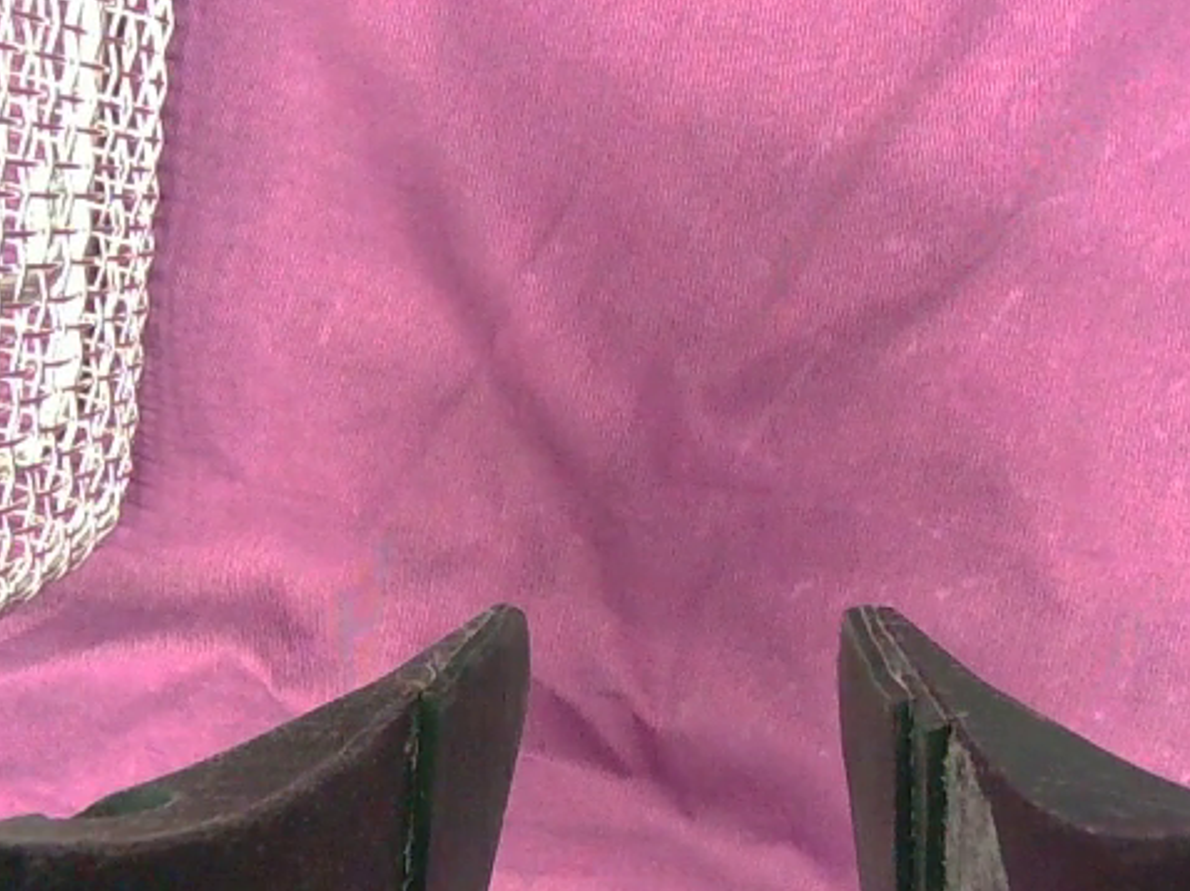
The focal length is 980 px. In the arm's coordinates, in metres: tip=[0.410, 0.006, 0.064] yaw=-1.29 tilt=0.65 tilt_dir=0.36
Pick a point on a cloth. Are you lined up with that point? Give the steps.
Cloth: pixel (685, 279)
Spot straight below the gripper: (699, 542)
Error right in the picture ≈ -0.003 m
Error up in the picture ≈ 0.051 m
Picture right, in the arm's axes = (cos(yaw), sin(yaw)) = (cos(-1.29), sin(-1.29)) = (0.277, -0.961)
Picture up, in the arm's axes = (-sin(yaw), cos(yaw)) = (0.961, 0.277)
Move = error right · picture right + error up · picture up = -0.003 · (0.277, -0.961) + 0.051 · (0.961, 0.277) = (0.048, 0.017) m
Target = tip + move = (0.410, 0.006) + (0.048, 0.017) = (0.458, 0.023) m
Distance to move = √(0.048² + 0.017²) = 0.051 m
Lined up (within 0.02 m)? 0.051 ≥ 0.02, so no
